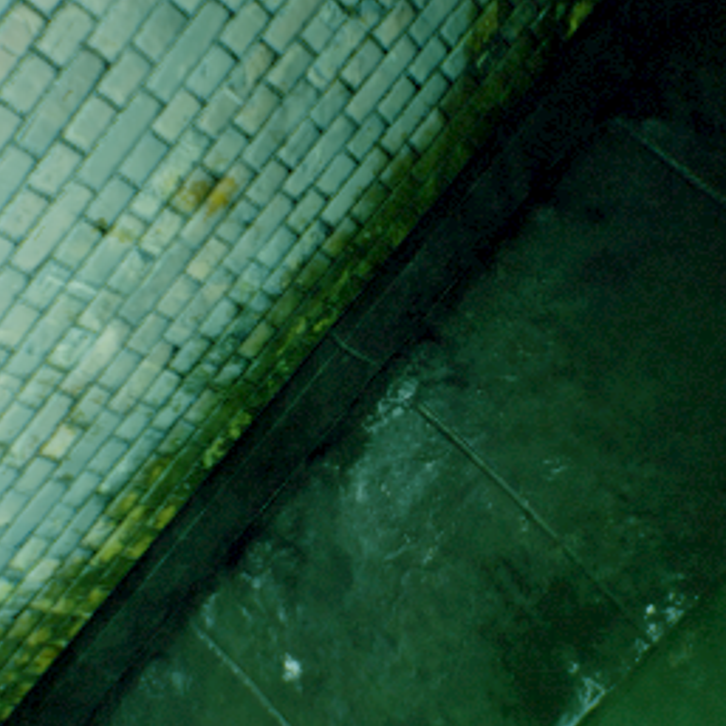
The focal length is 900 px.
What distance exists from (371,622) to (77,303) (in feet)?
5.09

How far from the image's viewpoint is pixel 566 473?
3.13 meters

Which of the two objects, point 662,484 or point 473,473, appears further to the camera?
point 473,473

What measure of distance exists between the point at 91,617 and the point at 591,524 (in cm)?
198

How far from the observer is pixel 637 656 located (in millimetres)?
2800

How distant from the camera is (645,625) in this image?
2815 millimetres

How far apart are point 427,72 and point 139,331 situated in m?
1.26

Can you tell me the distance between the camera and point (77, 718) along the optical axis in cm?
377

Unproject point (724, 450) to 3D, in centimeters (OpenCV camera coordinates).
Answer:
(119, 29, 285)

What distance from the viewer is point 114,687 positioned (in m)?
3.75

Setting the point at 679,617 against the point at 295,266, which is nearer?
the point at 679,617

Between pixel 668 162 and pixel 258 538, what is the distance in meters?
2.08

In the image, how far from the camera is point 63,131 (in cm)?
253

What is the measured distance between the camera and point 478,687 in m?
3.09

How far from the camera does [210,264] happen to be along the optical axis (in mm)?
2985

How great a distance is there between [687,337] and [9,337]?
7.13 ft

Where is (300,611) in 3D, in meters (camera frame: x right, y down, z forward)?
(-0.22, 0.96, 3.48)

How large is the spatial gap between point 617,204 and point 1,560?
2505 mm

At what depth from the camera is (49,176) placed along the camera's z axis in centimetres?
258

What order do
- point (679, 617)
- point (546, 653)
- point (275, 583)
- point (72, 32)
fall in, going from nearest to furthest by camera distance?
point (72, 32) → point (679, 617) → point (546, 653) → point (275, 583)

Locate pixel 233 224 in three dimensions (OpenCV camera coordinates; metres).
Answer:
(-0.40, -0.43, 2.94)

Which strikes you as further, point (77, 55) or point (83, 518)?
point (83, 518)

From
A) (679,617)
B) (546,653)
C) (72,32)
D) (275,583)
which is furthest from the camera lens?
(275,583)
